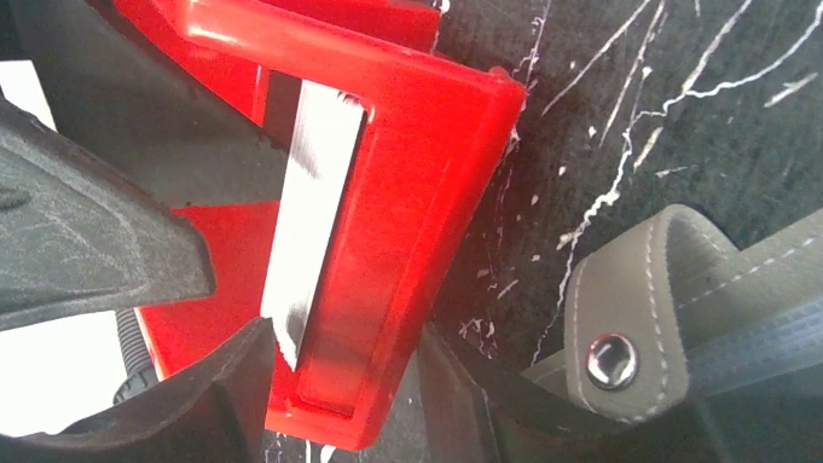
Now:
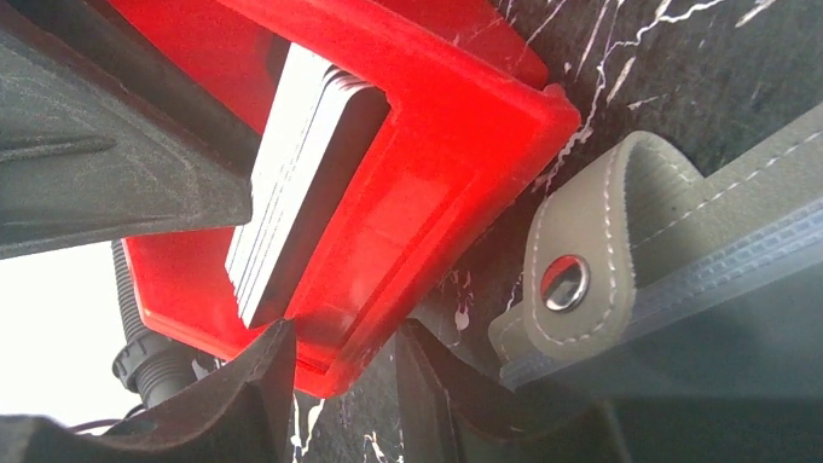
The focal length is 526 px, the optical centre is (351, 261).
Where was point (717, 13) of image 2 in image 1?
[745, 92]
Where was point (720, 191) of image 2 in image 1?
[757, 265]
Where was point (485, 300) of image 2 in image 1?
[510, 351]
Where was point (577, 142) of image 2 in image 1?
[603, 204]
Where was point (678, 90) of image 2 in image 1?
[707, 162]
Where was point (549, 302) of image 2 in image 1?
[595, 378]
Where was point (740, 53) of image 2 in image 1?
[769, 132]
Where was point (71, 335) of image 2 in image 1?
[66, 364]
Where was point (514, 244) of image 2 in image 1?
[539, 298]
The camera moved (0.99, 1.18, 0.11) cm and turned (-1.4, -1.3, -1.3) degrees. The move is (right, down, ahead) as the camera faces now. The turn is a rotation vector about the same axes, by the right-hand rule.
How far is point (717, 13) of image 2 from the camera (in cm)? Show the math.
Match in image 1: (745, 92)
Lens distortion: small
With the camera's turn undone = (745, 92) rotated by (1.4, 1.3, 1.3) degrees = (771, 84)
Disparity in y = 84 − 13 = 71 px
Pixels from centre = 84 − 261 = -177 px
Depth = (focal length × move down − pixels from centre × move ahead) / disparity = (526 × 1.18 − (-177) × 0.11) / 71 = (620.68 − (-19.47)) / 71 = 640.15 / 71 = 9.0 cm
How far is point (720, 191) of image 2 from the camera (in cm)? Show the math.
Match in image 1: (757, 265)
Lens distortion: small
With the camera's turn undone = (757, 265) rotated by (1.4, 1.3, 1.3) degrees = (776, 262)
Disparity in y = 262 − 191 = 71 px
Pixels from centre = 262 − 261 = 1 px
Depth = (focal length × move down − pixels from centre × move ahead) / disparity = (526 × 1.18 − 1 × 0.11) / 71 = (620.68 − 0.11) / 71 = 620.57 / 71 = 8.7 cm
